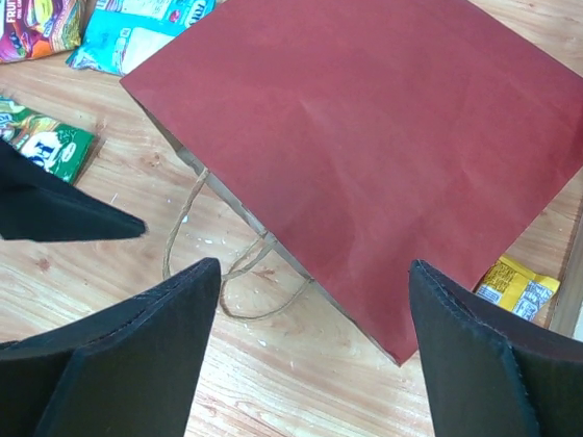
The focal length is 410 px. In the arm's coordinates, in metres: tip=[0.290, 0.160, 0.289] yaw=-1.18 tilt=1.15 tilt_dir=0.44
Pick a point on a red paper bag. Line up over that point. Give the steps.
Red paper bag: at (382, 123)
Going straight down, the gripper lands at: (339, 298)
Gap right in the image ≈ 0.032 m
Gap up in the image ≈ 0.123 m
Image right, in the arm's axes = (cos(yaw), sin(yaw)) = (cos(-1.18), sin(-1.18)) = (0.381, -0.925)
Image up, in the arm's axes = (-sin(yaw), cos(yaw)) = (0.925, 0.381)
Move = gap right * image right + gap up * image up = 0.032 * (0.381, -0.925) + 0.123 * (0.925, 0.381) = (0.126, 0.017) m
Goal = tip + move = (0.290, 0.160) + (0.126, 0.017) = (0.416, 0.177) m
Distance to move = sqrt(0.126^2 + 0.017^2) = 0.127 m
Lined up before the move (within 0.02 m)? 0.127 >= 0.02, so no
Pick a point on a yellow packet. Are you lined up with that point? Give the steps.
Yellow packet: at (510, 284)
Going straight down, the gripper lands at: (339, 298)
Gap right in the image ≈ 0.154 m
Gap up in the image ≈ 0.022 m
Image right, in the arm's axes = (cos(yaw), sin(yaw)) = (cos(-1.18), sin(-1.18)) = (0.381, -0.925)
Image up, in the arm's axes = (-sin(yaw), cos(yaw)) = (0.925, 0.381)
Move = gap right * image right + gap up * image up = 0.154 * (0.381, -0.925) + 0.022 * (0.925, 0.381) = (0.079, -0.134) m
Goal = tip + move = (0.290, 0.160) + (0.079, -0.134) = (0.369, 0.026) m
Distance to move = sqrt(0.079^2 + (-0.134)^2) = 0.156 m
Lined up (within 0.02 m)? 0.156 >= 0.02, so no
